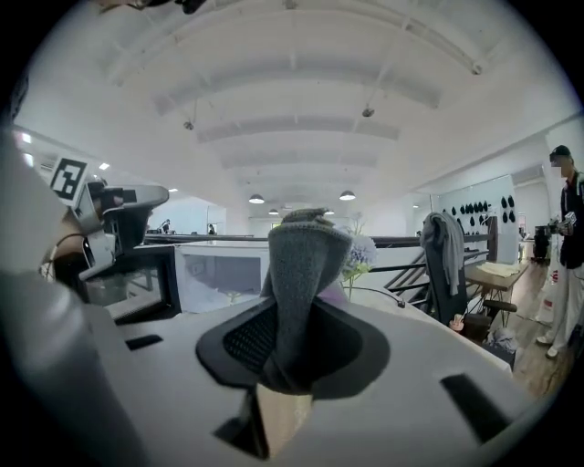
straight-line distance the microwave located at (219, 273) to the spot at pixel (178, 223): 691 centimeters
straight-line distance the spot at pixel (182, 286) to the spot at pixel (234, 132): 402 centimeters
straight-line distance the spot at pixel (182, 171) to the spot at pixel (228, 214): 288 centimeters
straight-line distance the spot at pixel (374, 126) to the spot at pixel (187, 167): 535 centimeters
larger camera distance the microwave located at (219, 273) or the spot at pixel (182, 286): The microwave located at (219, 273)
the spot at pixel (178, 223) camera depth: 531 centimeters
which farther the spot at pixel (374, 126) vs the spot at pixel (187, 167): The spot at pixel (187, 167)
farther from camera (the spot at pixel (234, 132) vs the spot at pixel (228, 214)): The spot at pixel (228, 214)
